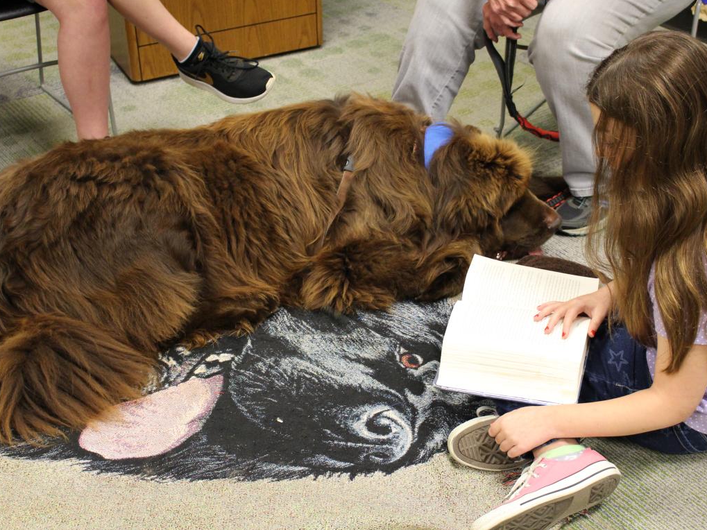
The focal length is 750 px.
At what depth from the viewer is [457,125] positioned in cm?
203

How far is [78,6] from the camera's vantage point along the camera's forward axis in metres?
2.27

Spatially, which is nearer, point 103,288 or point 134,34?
point 103,288

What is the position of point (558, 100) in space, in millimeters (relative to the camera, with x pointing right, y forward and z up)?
(626, 2288, 502)

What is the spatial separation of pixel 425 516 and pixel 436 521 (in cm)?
2

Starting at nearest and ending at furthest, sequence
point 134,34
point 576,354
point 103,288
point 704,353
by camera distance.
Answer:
point 704,353, point 576,354, point 103,288, point 134,34

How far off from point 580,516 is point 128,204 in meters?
1.19

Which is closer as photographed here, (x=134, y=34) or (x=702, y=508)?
(x=702, y=508)

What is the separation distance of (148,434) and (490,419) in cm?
72

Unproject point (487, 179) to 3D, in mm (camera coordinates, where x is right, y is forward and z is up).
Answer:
(356, 1991, 228)

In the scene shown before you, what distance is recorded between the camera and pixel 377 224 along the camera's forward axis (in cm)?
198

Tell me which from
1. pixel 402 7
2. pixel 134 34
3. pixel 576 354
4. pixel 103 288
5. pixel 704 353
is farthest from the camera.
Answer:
pixel 402 7

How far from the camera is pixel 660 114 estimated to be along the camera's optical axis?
1.17 metres

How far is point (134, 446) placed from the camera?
158cm

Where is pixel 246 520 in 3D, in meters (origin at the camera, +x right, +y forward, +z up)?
(-0.20, 1.40, -0.48)

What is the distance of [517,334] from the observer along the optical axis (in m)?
1.52

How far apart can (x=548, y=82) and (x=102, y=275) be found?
55.8 inches

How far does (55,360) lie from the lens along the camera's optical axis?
1610 millimetres

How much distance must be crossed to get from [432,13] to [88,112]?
115 cm

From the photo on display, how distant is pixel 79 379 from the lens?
1.63 m

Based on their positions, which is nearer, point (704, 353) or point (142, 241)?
point (704, 353)

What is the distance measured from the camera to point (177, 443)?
1.59m

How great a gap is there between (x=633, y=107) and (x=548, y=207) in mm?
953
